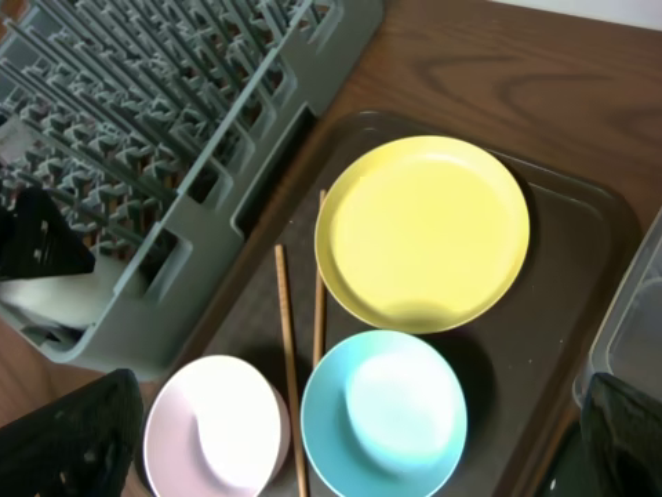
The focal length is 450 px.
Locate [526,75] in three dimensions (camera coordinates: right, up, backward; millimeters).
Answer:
(194, 172, -432)

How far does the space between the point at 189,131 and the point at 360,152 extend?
7.83 inches

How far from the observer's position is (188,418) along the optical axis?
1.302 feet

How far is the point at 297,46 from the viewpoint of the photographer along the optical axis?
424 millimetres

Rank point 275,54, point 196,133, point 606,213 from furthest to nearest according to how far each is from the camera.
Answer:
point 196,133 → point 275,54 → point 606,213

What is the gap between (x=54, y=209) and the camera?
331mm

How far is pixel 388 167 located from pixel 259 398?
0.24 metres

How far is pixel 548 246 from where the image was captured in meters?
0.36

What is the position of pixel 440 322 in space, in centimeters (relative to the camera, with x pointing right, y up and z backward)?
(9.1, -6.1, -36.5)

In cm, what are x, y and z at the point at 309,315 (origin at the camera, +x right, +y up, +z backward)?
(-1.9, -6.1, -41.0)

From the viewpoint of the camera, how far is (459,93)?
44.9 centimetres

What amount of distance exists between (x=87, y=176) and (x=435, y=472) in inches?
19.54

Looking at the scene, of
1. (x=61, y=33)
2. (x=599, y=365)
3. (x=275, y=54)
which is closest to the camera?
(x=599, y=365)

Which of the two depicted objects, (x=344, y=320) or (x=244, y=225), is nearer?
(x=344, y=320)

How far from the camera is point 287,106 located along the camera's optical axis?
0.45 meters

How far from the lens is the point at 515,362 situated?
34.0cm

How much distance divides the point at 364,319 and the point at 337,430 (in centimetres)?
9.0

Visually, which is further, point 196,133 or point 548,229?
point 196,133

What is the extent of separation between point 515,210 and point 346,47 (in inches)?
10.12

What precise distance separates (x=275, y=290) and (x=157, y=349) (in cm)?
11.8

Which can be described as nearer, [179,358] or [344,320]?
[344,320]

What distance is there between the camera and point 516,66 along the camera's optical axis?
1.441 ft

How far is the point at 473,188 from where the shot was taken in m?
0.40
